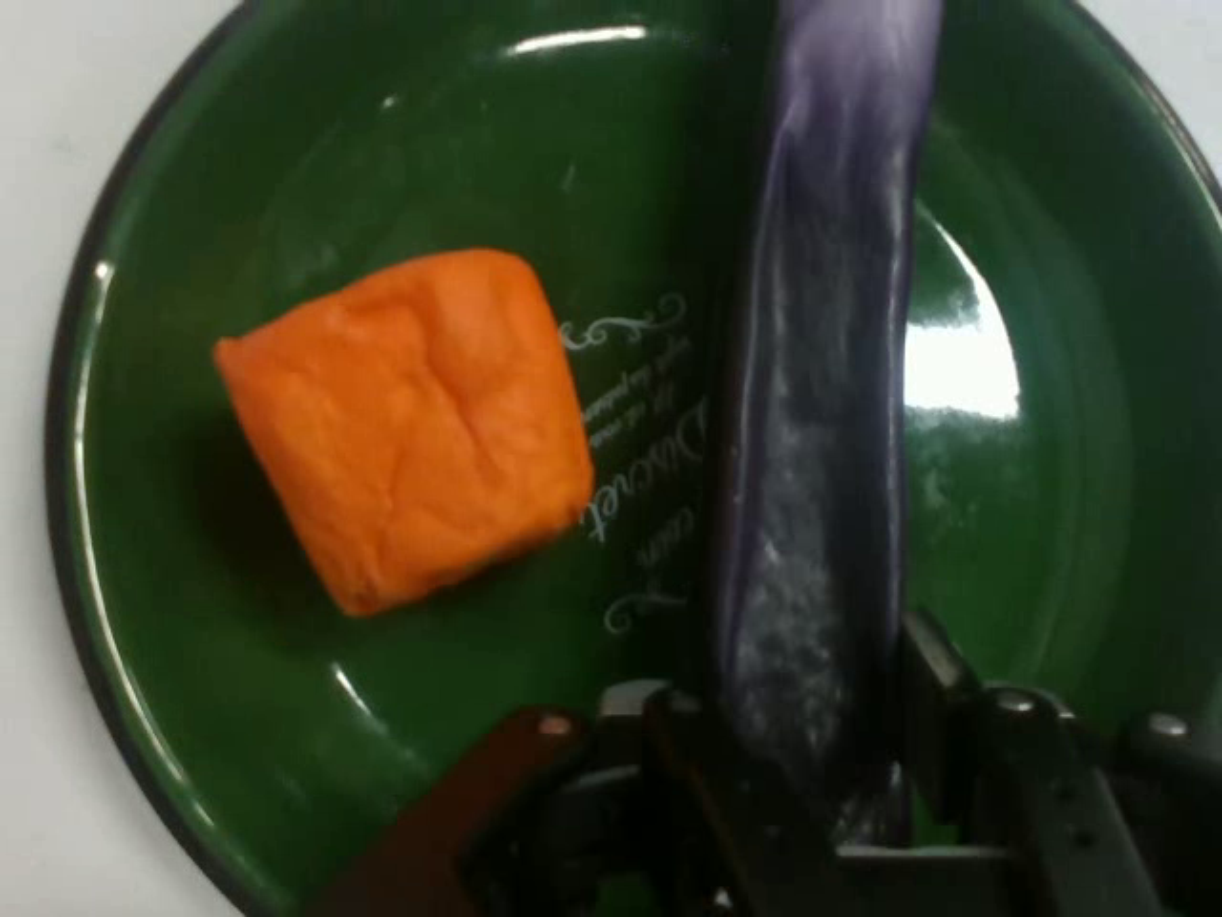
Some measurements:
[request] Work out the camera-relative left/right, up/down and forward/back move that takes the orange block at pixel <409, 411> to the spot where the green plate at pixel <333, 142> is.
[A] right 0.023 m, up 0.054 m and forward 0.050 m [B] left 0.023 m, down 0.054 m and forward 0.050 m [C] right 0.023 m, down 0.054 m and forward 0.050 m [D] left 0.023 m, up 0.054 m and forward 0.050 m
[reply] [D]
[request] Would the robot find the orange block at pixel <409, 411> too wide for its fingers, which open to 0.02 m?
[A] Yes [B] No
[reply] [A]
